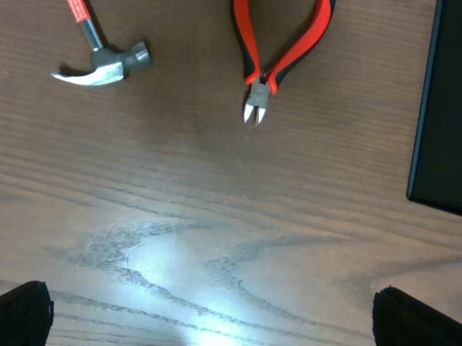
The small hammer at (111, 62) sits 185mm from the gripper's fingertips.
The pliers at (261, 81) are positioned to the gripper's right.
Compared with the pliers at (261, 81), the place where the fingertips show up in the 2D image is lower.
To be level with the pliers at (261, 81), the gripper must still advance 173mm.
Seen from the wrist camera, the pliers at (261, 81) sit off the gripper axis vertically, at 34mm up.
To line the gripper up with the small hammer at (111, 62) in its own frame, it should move 69mm left and 48mm up.
